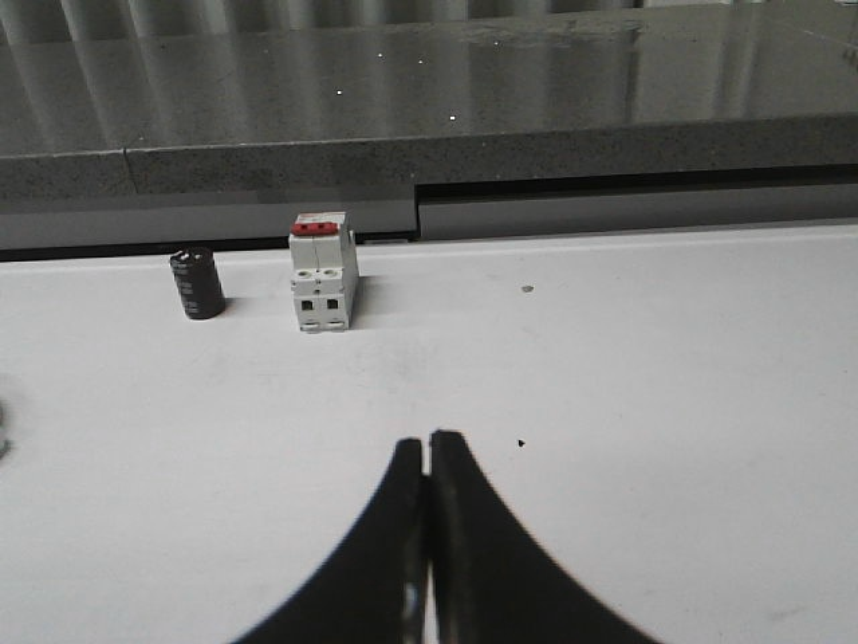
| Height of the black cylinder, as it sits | 0.047 m |
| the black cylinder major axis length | 0.052 m |
